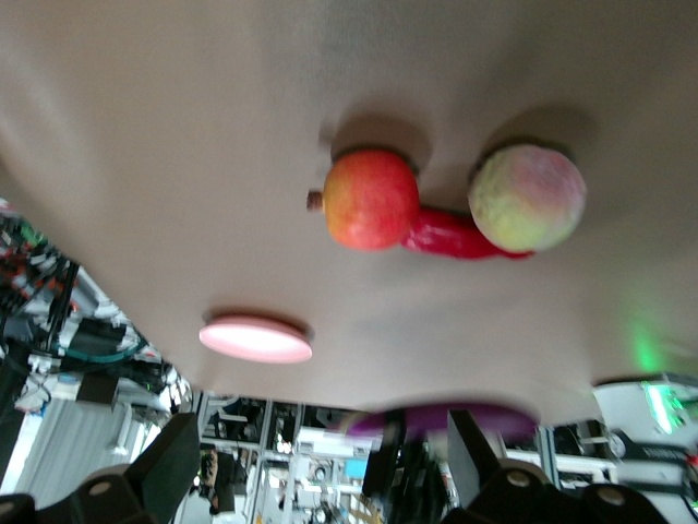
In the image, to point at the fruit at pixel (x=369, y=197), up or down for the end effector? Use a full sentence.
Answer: From the wrist cam's viewpoint, getting the tool on the fruit at pixel (x=369, y=197) means going up.
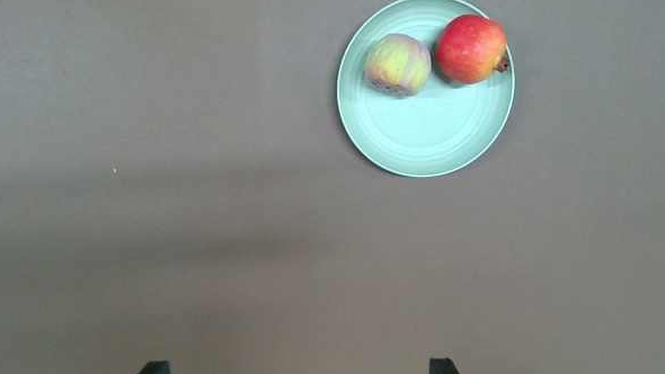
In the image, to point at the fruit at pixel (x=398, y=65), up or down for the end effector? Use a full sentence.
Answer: From the wrist cam's viewpoint, getting the tool on the fruit at pixel (x=398, y=65) means going up.
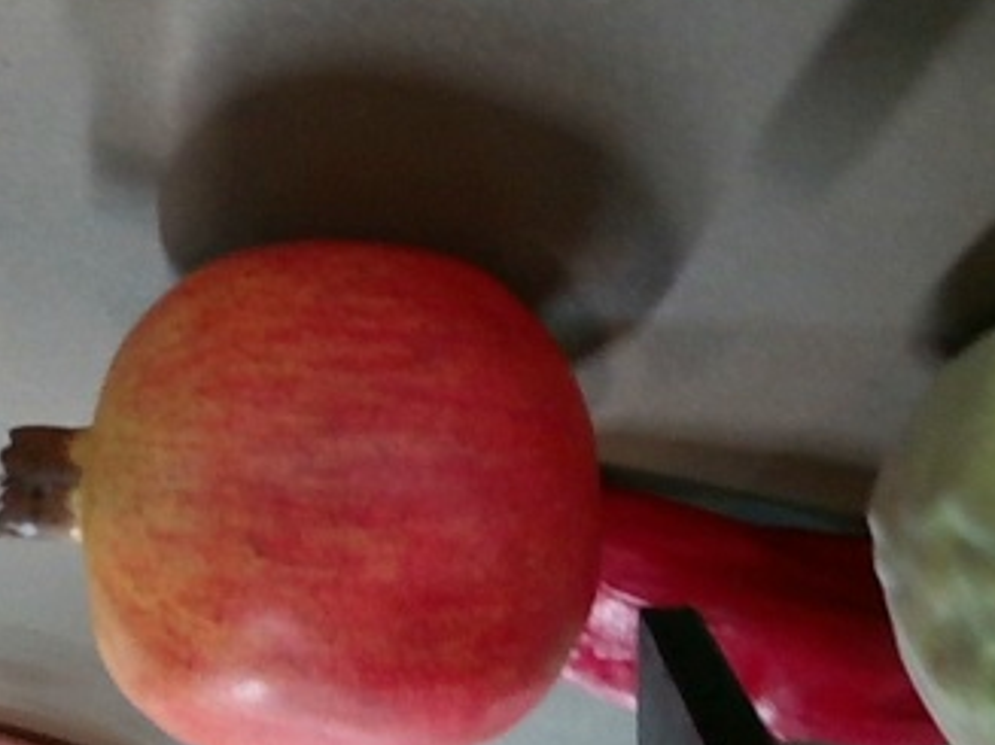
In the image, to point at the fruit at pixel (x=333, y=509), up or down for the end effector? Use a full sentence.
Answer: From the wrist cam's viewpoint, getting the tool on the fruit at pixel (x=333, y=509) means going up.
